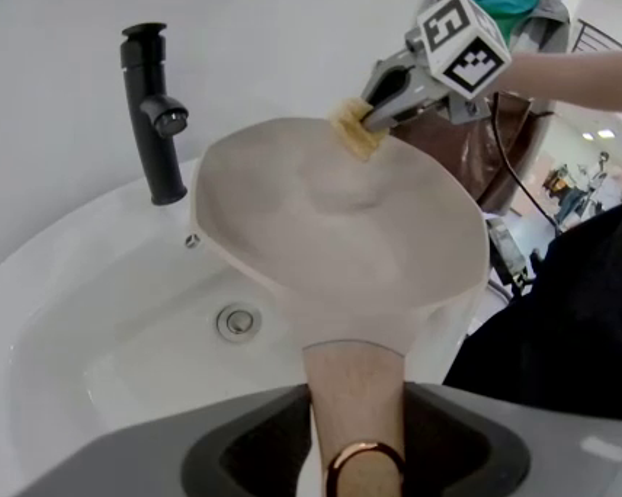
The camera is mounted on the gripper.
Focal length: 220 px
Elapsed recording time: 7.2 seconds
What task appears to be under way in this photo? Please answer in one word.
Cleaning
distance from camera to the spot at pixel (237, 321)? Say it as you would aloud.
thirty centimetres
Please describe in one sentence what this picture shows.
A gripper holds a pale pan-like utensil by its handle over a white basin with a black faucet, while another gripper presses a yellowish sponge against the utensil.
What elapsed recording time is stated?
7.2 seconds
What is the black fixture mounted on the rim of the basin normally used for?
Dispensing water
